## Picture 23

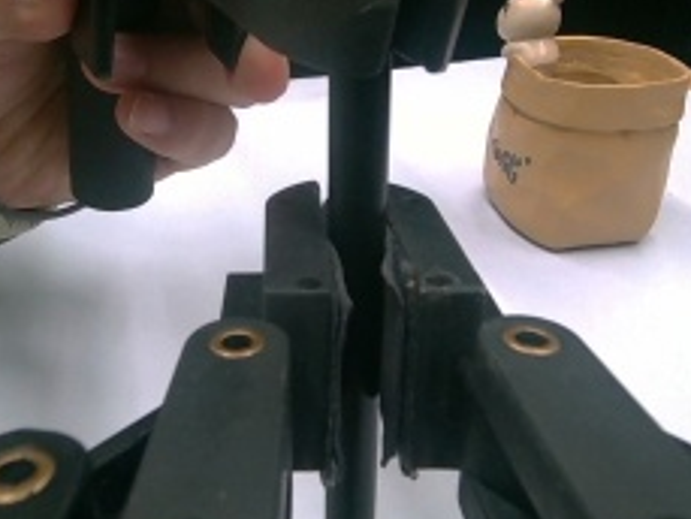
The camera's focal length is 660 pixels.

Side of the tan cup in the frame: right.
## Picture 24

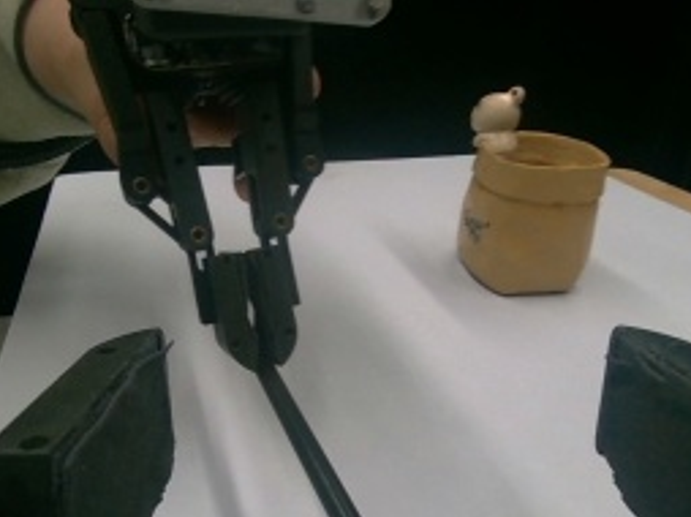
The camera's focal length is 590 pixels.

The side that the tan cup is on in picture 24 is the right.
